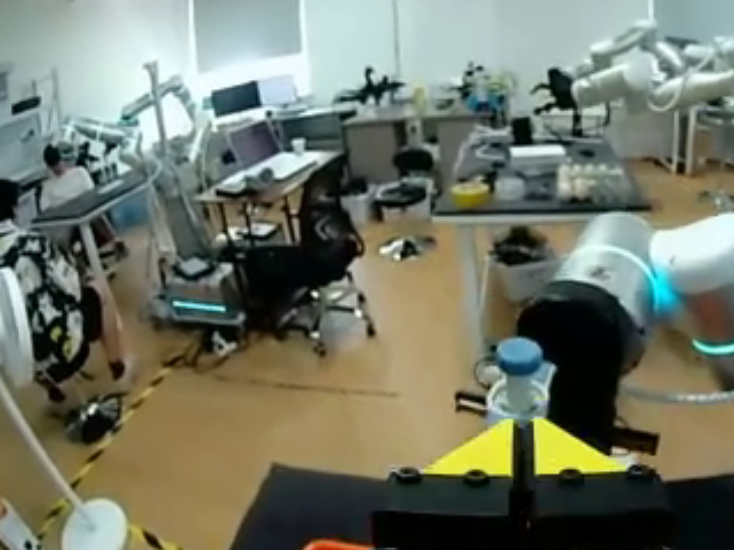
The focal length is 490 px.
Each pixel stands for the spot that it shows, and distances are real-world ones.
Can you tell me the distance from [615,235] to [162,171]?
262.0 cm

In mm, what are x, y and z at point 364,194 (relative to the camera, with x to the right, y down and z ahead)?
(-27, -604, 3702)

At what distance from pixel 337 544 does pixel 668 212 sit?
352.7 centimetres

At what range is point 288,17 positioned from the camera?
489.3 cm

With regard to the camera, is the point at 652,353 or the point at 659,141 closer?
the point at 652,353

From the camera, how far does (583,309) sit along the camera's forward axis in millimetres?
263

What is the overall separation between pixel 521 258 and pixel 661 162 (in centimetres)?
303.1

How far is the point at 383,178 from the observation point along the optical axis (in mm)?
3884

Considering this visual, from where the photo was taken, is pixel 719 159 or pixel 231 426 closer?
pixel 231 426

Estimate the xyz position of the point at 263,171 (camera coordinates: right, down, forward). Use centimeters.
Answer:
(-52.1, -48.2, 231.4)

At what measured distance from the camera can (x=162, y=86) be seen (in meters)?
2.780

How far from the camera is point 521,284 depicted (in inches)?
88.93

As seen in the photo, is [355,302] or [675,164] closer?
[355,302]

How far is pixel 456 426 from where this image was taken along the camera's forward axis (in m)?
1.698

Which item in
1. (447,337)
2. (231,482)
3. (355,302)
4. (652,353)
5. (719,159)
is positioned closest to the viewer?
(231,482)

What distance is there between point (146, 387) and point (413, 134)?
2761 mm

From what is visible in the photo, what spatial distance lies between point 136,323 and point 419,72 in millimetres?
3524

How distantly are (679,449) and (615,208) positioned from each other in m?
0.863

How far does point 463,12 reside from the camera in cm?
421.1

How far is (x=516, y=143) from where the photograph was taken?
1.956m

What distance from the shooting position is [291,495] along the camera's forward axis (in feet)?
2.033

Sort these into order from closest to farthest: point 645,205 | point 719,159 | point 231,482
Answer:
1. point 645,205
2. point 231,482
3. point 719,159

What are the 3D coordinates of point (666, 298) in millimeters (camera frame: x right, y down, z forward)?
(258, 24, 369)
